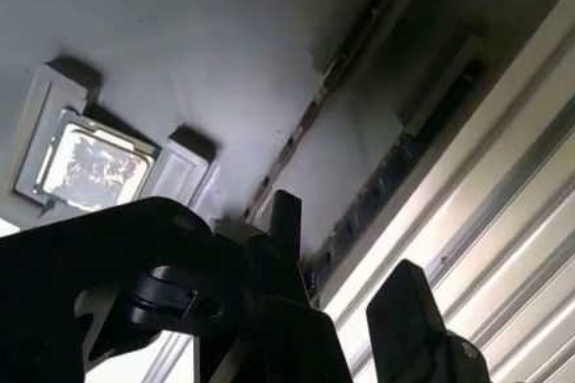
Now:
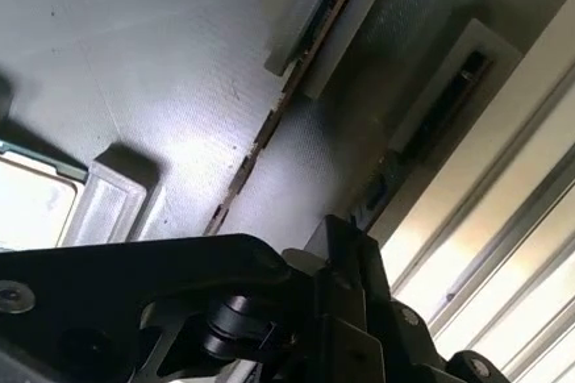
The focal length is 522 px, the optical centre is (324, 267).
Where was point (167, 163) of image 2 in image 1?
[223, 143]
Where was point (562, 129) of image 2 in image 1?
[542, 122]
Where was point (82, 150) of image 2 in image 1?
[155, 130]
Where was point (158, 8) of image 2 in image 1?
[226, 19]
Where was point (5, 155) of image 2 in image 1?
[96, 133]
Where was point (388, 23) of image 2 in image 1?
[407, 34]
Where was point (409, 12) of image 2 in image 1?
[423, 27]
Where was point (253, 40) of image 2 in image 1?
[300, 45]
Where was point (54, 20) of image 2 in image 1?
[142, 26]
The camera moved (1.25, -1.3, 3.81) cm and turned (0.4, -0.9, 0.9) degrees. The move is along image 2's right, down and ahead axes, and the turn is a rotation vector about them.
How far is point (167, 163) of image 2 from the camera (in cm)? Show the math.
Same point in image 1: (223, 143)
Lens distortion: small
Without the rotation = (223, 143) rotated by (-0.4, 0.9, -0.9) degrees = (230, 149)
Shift in x = 230 - 167 = 63 px
Pixels from centre = 230 - 324 = -94 px
Depth = (focal length × move right - pixels from centre × move ahead) / shift = (522 × 1.25 - (-94) × 3.81) / 63 = (652.5 - (-358.14)) / 63 = 1010.64 / 63 = 16.0 cm
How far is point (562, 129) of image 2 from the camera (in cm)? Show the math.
Same point in image 1: (542, 122)
Lens distortion: small
Without the rotation = (542, 122) rotated by (-0.4, 0.9, -0.9) degrees = (549, 121)
Shift in x = 549 - 562 = -13 px
Pixels from centre = 549 - 324 = 225 px
Depth = (focal length × move right - pixels from centre × move ahead) / shift = (522 × 1.25 - 225 × 3.81) / (-13) = (652.5 - 857.25) / (-13) = -204.75 / (-13) = 15.8 cm
